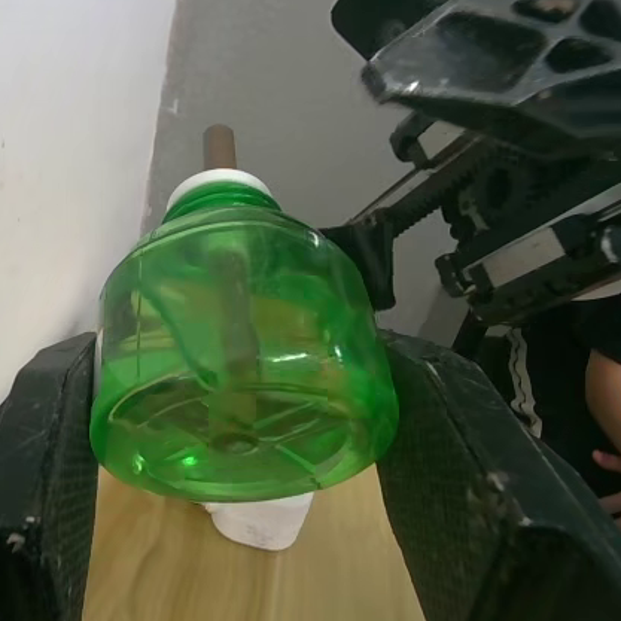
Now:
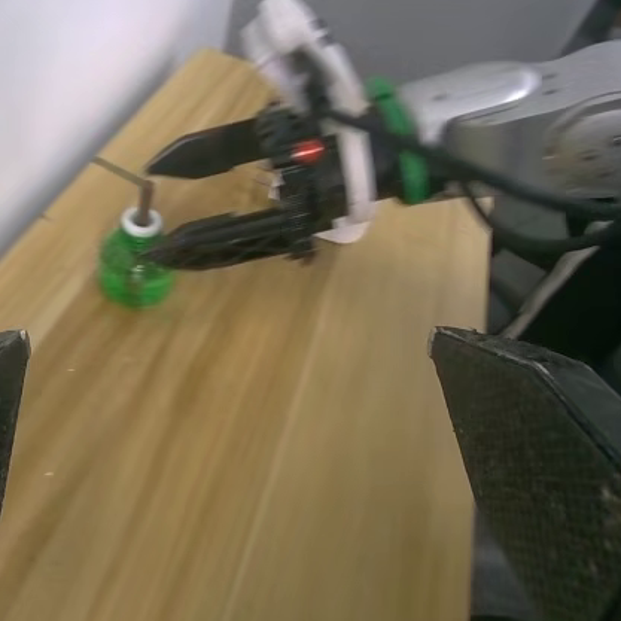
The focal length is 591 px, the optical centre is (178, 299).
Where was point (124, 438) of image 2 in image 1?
out of view
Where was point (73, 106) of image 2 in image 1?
out of view
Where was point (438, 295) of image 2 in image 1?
[391, 601]
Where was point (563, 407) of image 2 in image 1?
on the gripper
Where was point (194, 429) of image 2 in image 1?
out of view
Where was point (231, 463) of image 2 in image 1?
out of view
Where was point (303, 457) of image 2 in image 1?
out of view
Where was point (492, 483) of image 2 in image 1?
on the gripper
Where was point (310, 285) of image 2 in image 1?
[246, 612]
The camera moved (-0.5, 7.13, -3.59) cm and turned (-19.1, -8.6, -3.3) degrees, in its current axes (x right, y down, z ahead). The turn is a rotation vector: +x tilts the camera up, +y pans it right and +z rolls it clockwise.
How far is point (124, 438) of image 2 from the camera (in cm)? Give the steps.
Same point in image 1: out of view, so can't triangulate
Depth by eye ≈ 29.5 cm
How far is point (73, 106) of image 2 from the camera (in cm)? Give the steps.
Same point in image 1: out of view, so can't triangulate
Depth by eye ≈ 39.6 cm
